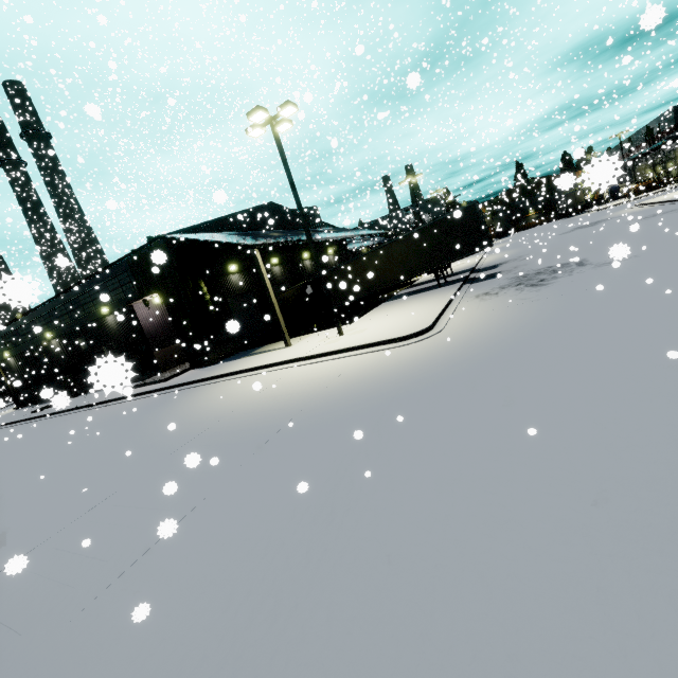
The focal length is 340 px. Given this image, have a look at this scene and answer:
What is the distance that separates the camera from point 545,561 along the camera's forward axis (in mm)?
2973

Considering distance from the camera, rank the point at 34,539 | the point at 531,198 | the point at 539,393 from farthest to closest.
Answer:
the point at 531,198
the point at 34,539
the point at 539,393

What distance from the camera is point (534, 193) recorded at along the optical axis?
243 ft

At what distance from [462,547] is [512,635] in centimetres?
86

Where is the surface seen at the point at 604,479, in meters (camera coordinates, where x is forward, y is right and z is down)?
(3.63, 2.84, 1.50)

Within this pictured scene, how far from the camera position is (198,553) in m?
4.55

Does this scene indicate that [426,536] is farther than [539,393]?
No

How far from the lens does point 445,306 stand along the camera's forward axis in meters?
15.0

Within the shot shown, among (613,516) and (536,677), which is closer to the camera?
(536,677)

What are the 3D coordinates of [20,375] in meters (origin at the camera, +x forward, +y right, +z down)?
(32.91, -30.90, 3.55)

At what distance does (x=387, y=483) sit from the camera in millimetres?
4719

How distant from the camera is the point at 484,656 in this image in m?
2.46

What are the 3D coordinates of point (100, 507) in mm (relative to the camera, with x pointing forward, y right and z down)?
(6918, -4875, 3448)

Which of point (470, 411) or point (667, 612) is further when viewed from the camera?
point (470, 411)

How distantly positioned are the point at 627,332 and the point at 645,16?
6202mm

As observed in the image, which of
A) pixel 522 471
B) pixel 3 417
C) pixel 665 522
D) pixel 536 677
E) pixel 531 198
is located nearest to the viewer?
pixel 536 677

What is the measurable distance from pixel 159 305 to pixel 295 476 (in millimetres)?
22165

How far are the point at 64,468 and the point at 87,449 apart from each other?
1.36 meters

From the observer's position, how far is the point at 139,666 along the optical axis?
3236mm

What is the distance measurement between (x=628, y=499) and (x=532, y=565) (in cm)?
124

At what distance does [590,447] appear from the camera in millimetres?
4148

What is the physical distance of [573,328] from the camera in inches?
321

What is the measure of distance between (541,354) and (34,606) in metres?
9.49
